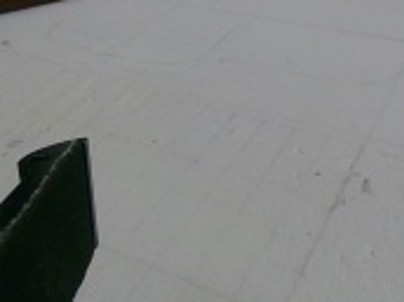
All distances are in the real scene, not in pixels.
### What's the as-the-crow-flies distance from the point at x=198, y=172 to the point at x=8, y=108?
About 144 millimetres.

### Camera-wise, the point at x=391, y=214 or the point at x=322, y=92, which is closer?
The point at x=391, y=214.

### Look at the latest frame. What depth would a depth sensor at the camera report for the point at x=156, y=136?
About 299 millimetres.

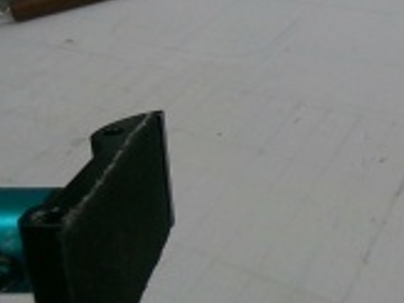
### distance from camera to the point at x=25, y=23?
About 494 millimetres.

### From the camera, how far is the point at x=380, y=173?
About 258 millimetres.

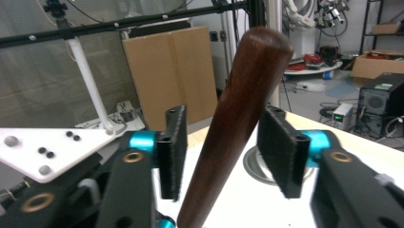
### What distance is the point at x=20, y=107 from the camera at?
About 2126 millimetres.

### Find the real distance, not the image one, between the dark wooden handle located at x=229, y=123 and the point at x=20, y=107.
About 2777 millimetres.

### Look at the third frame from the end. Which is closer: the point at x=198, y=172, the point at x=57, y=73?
The point at x=198, y=172.

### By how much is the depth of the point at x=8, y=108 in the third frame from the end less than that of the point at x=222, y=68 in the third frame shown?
2072 millimetres.

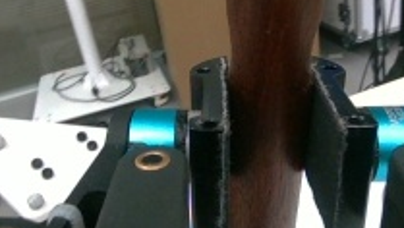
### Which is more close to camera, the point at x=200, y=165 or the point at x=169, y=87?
The point at x=200, y=165.

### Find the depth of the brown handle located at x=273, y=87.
About 90 millimetres.

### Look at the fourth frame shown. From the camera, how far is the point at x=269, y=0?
About 81 millimetres.

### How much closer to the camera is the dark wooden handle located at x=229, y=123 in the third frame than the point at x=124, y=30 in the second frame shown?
353 millimetres.

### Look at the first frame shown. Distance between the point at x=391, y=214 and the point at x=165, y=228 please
About 107 millimetres.

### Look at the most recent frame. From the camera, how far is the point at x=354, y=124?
About 78 millimetres.

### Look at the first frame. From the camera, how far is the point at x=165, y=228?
About 242 millimetres.

